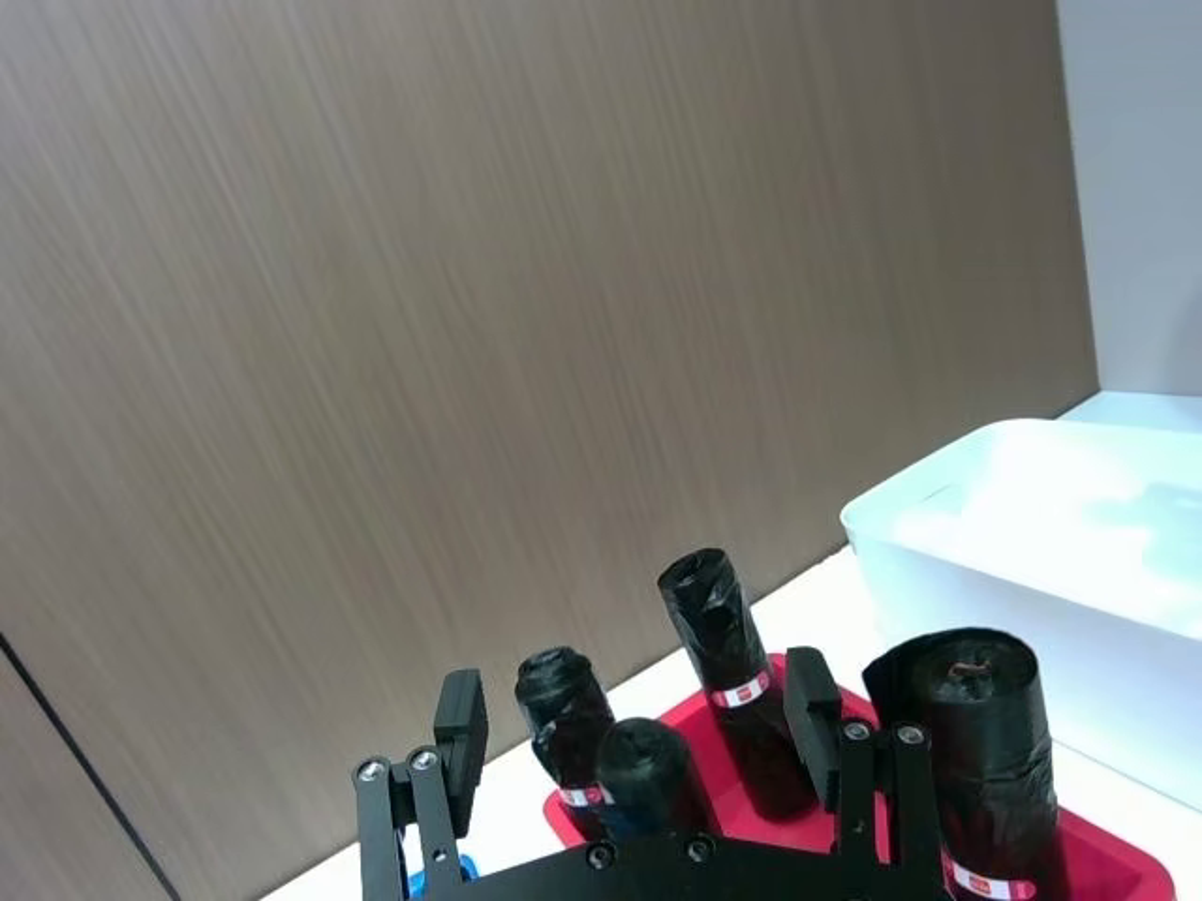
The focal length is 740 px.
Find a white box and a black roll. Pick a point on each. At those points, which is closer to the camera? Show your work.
White box: at (1054, 534), depth ≈ 57.9 cm
Black roll: at (648, 778), depth ≈ 27.7 cm
Depths: 27.7 < 57.9
Closer: black roll
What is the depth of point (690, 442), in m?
0.619
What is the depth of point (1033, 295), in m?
0.778
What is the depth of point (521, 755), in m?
0.575
